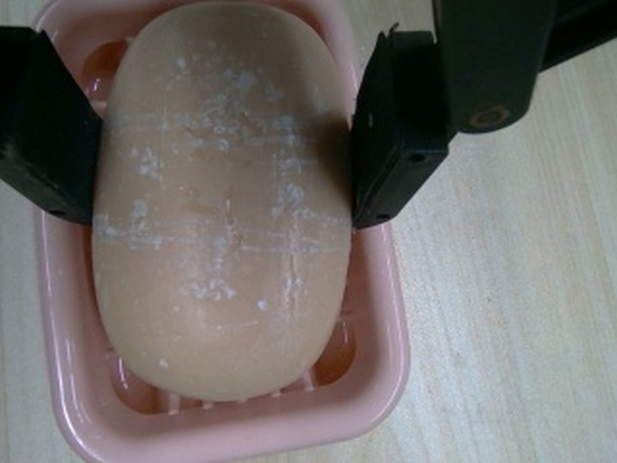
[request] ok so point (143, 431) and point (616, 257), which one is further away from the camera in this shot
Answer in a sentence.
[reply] Of point (143, 431) and point (616, 257), the camera is farther from point (616, 257).
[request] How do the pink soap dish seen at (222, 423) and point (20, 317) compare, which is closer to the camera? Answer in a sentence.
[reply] Between the pink soap dish seen at (222, 423) and point (20, 317), the one that comes first in depth is the pink soap dish seen at (222, 423).
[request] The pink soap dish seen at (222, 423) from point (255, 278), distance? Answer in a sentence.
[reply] Measured in 3D, the distance from the pink soap dish seen at (222, 423) to point (255, 278) is 0.034 m.
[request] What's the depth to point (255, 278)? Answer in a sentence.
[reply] Point (255, 278) lies at roughly 0.075 m from the camera.
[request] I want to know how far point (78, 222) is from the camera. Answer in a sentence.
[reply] The scene depth at point (78, 222) is 0.086 m.
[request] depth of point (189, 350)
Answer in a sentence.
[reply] Seen from the camera, point (189, 350) lies at a depth of 0.074 m.
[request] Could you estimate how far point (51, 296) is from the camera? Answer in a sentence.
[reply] From where the picture was taken, point (51, 296) is about 0.094 m away.
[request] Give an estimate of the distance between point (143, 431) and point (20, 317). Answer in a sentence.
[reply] A string stretched from point (143, 431) to point (20, 317) would measure 0.060 m.
